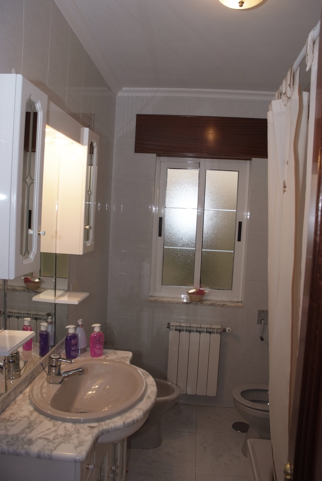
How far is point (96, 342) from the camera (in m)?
1.794
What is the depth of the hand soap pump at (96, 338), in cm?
181.8
